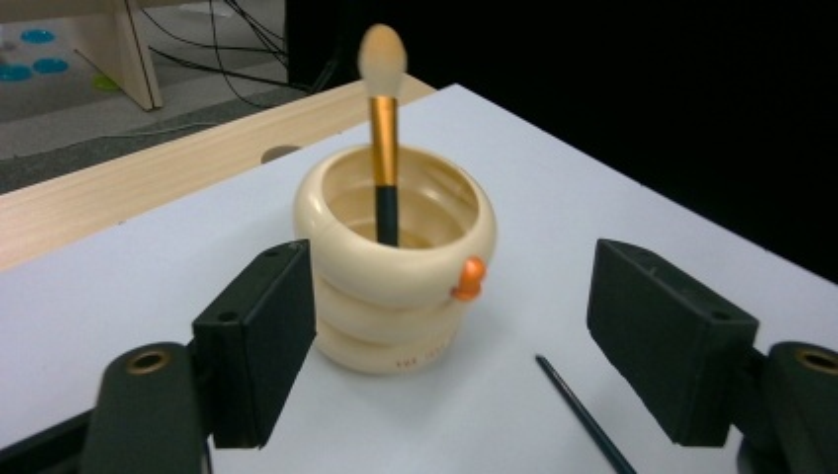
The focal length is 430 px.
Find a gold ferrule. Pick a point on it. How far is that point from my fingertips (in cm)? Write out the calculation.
Where the fingertips would meet: at (455, 265), depth ≈ 11.4 cm
Gold ferrule: at (382, 103), depth ≈ 21.1 cm
Ahead = object depth - fingertip depth = 21.1 - 11.4 = 9.7 cm
Right of the fingertips ≈ -2.8 cm
Down from the fingertips ≈ -7.3 cm
Straight-line distance = √(ahead² + right² + down²) = √(9.7² + (-2.8)² + (-7.3)²) = 12.5 cm
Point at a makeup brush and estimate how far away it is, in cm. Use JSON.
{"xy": [382, 58], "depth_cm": 21.0}
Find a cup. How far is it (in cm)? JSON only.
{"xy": [396, 293], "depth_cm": 18.7}
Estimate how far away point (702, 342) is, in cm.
6.8
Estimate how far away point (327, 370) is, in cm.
24.6
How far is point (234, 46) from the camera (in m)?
1.931
